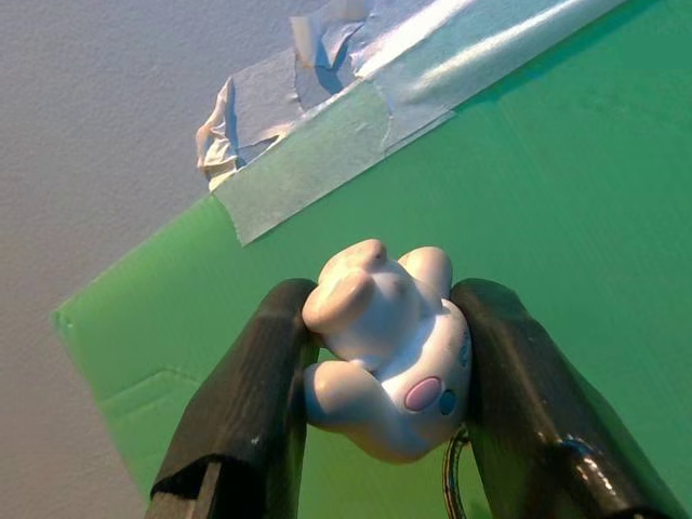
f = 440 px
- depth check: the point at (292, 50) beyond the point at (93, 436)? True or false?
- False.
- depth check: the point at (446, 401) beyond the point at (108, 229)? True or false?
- False.
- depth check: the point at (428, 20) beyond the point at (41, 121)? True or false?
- False.
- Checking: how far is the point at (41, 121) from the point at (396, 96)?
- About 138mm.
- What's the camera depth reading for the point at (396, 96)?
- About 112mm.
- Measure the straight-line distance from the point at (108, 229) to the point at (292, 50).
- About 88mm.
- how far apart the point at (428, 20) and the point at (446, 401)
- About 90mm.
